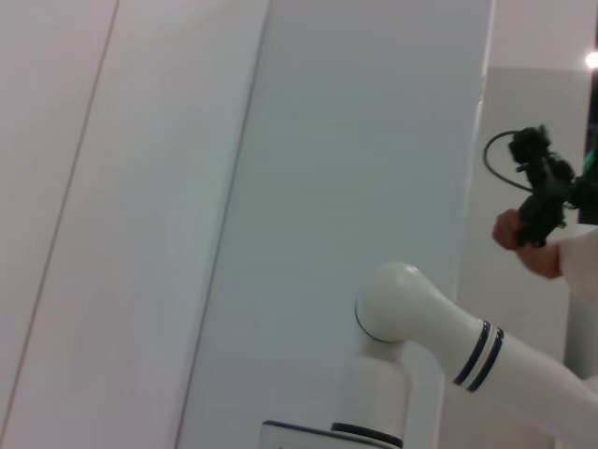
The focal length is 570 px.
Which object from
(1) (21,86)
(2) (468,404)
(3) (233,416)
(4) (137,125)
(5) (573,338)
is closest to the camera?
(1) (21,86)

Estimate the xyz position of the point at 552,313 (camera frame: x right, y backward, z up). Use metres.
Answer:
(0.781, -1.729, -0.261)

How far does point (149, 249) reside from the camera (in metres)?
0.741

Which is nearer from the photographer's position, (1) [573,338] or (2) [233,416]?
(2) [233,416]

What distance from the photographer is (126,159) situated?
67.5cm

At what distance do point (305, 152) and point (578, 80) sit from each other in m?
1.348

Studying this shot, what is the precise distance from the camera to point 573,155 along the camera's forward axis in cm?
182.1

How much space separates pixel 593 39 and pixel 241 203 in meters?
1.543

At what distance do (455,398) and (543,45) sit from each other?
1.192m

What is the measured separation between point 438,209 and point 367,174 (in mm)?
123

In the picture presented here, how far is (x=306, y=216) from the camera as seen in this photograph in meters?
0.913

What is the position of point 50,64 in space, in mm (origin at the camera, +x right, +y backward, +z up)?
(-229, -545, 155)

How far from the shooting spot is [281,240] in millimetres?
914

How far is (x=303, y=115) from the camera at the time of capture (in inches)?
37.58

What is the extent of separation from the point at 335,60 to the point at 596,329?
1574 mm

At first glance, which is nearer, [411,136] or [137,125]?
[137,125]

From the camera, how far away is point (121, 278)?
2.257 feet

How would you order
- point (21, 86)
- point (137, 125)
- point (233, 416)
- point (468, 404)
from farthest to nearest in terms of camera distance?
point (468, 404)
point (233, 416)
point (137, 125)
point (21, 86)

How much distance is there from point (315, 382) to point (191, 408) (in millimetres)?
197

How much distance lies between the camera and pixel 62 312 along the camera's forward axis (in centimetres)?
59.4

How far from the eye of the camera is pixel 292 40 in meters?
0.991

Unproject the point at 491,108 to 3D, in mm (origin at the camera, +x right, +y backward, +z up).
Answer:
(665, -1918, 396)

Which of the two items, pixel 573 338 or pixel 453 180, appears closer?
pixel 453 180
